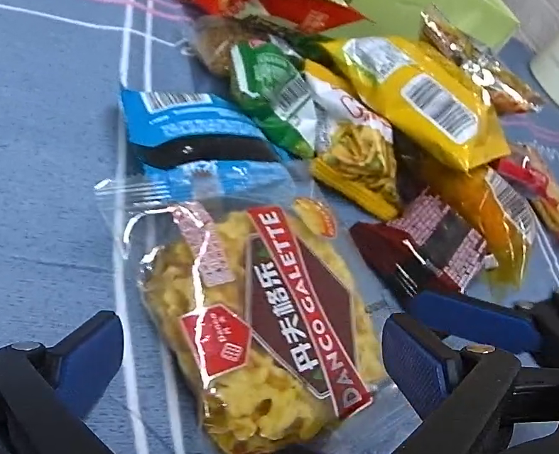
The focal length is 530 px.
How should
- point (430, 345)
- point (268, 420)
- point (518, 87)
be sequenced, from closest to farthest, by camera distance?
point (430, 345)
point (268, 420)
point (518, 87)

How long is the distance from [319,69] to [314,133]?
4.2 centimetres

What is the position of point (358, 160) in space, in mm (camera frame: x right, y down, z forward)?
(40, -33, 265)

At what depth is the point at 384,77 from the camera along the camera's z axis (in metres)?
0.282

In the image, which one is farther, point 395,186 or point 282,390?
point 395,186

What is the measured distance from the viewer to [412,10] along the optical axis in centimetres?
38.2

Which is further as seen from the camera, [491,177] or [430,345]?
[491,177]

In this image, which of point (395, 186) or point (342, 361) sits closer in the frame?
point (342, 361)

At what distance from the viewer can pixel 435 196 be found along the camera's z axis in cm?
28.0

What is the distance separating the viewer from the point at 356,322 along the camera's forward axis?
194 millimetres

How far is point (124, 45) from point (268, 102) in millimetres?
90

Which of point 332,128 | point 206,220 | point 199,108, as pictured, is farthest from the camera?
point 332,128

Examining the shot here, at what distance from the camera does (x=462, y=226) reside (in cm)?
27.4

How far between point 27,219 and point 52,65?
0.092 metres

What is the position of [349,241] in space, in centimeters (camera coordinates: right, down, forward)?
(3.5, 0.7, 26.2)

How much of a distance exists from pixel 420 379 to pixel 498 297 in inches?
8.27

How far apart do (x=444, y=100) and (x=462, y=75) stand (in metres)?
0.041

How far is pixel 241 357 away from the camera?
0.167 metres

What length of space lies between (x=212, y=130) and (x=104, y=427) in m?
0.128

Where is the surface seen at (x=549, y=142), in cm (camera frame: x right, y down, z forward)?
(29.9, -8.9, 52.7)

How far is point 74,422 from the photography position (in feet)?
0.237

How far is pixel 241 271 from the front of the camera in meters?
0.179

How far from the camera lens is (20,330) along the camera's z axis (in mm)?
157
